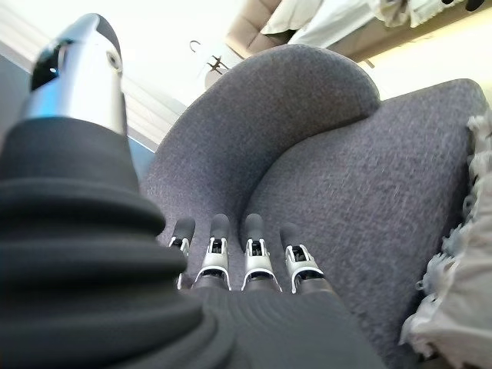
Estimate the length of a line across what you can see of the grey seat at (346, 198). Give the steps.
Real size ~ 82.0 cm
Endpoints: (162, 143), (449, 229)
Size in pixels = sqrt((449 - 162)**2 + (229 - 143)**2) = 300 px
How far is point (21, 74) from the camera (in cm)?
83.5
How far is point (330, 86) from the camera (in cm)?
63.1
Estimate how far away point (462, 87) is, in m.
0.461
